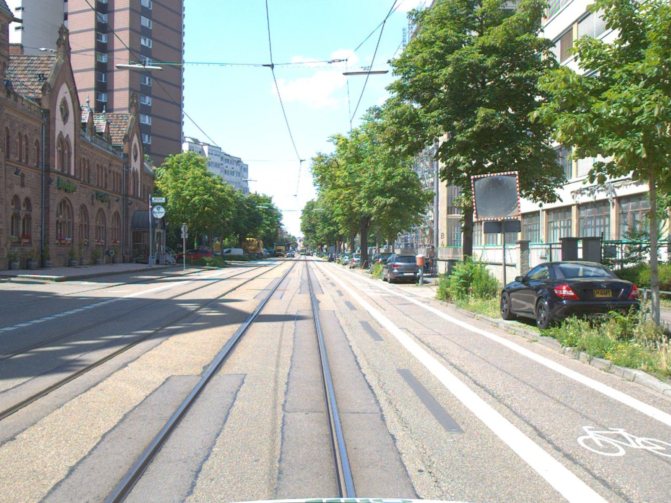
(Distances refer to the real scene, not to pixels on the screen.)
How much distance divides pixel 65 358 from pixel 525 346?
23.9 feet

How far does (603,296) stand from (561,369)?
12.5ft

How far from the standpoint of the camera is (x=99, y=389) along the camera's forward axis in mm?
7367

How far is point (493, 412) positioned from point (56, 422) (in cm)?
405

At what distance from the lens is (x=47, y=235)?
37850 mm

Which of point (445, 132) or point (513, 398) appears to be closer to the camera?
point (513, 398)

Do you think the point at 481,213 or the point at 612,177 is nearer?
the point at 612,177

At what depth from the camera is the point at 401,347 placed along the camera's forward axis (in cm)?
1091

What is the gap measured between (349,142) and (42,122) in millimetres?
26415

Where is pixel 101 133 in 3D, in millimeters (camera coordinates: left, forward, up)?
(18231, 52330, 8774)

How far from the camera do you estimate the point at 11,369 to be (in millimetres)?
8519

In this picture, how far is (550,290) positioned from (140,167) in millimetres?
51623

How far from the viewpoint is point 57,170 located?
3895 centimetres

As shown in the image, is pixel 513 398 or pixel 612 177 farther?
pixel 612 177

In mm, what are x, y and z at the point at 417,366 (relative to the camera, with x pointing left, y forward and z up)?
(-1103, 9215, -1483)

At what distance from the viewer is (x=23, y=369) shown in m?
8.53

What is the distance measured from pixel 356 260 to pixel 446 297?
142ft

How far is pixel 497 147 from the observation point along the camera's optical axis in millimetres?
20122

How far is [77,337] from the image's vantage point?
11.5m

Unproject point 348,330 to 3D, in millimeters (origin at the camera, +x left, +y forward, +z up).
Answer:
(-247, 13211, -1460)

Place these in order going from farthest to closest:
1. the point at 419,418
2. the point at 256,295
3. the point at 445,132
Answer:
the point at 256,295 → the point at 445,132 → the point at 419,418

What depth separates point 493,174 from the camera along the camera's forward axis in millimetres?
21134

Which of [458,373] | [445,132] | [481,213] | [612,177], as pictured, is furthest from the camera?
[445,132]
